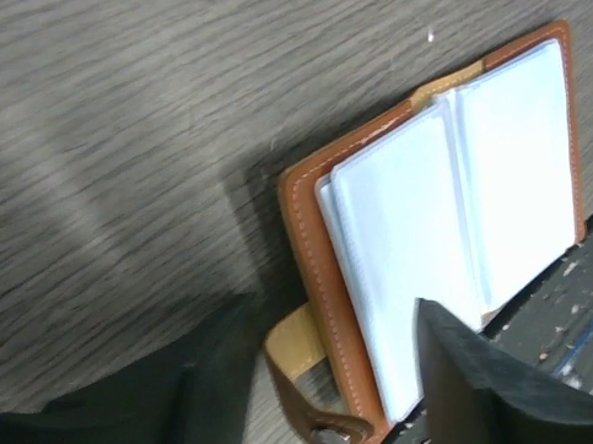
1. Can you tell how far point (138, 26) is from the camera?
12.4 centimeters
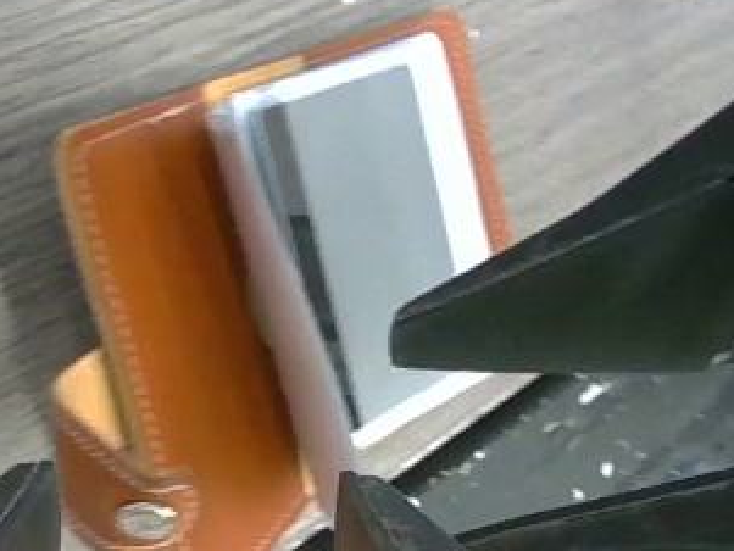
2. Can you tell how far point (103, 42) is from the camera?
23.2 centimeters
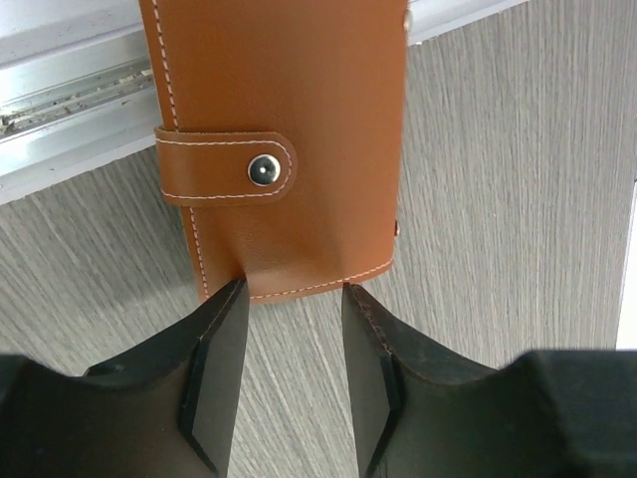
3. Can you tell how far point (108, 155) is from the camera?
12.8 centimeters
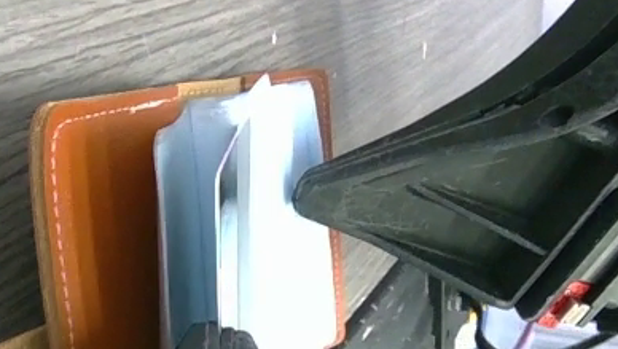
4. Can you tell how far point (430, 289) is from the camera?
40.8 centimeters
